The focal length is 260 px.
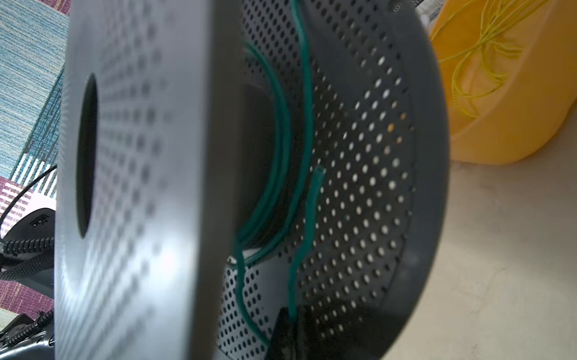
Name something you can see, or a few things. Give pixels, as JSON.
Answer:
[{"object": "teal-green cable", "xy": [308, 108]}, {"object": "yellow cable", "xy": [488, 40]}]

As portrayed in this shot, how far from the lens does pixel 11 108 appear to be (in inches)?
24.70

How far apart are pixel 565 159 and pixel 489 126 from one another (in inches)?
2.24

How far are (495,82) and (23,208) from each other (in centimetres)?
94.5

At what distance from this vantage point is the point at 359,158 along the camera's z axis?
3.32 inches

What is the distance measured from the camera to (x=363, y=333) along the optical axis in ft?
0.262

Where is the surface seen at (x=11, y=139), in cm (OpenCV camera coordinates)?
(-66.0, -9.1, 63.0)

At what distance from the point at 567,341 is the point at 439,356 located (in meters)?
0.090

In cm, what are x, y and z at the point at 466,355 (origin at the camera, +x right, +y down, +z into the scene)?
(13.1, 12.0, 18.8)

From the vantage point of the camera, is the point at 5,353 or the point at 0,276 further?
the point at 5,353

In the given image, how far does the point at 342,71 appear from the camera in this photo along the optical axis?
9.0cm

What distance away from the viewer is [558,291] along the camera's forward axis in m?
0.153

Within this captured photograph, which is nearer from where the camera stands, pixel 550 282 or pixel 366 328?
pixel 366 328

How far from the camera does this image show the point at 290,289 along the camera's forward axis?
0.101m

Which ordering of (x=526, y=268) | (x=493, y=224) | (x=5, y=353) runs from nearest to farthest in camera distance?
(x=526, y=268), (x=493, y=224), (x=5, y=353)

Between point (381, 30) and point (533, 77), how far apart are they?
6.21 inches

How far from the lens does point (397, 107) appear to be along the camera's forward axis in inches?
3.02

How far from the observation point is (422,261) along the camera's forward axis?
0.228 feet
